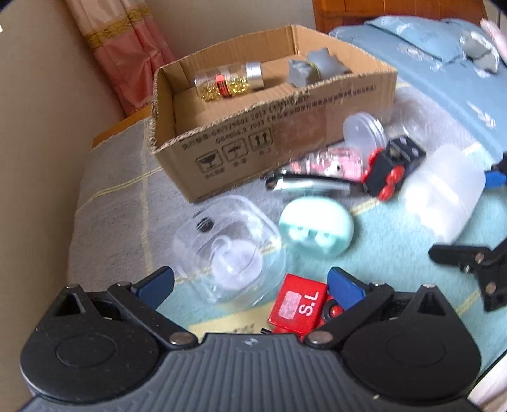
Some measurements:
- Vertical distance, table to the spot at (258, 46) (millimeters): 43
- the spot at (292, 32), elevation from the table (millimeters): 55
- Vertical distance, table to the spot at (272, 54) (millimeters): 21
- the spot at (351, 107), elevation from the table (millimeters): 46
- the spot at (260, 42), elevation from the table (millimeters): 49
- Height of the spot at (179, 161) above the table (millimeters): 57
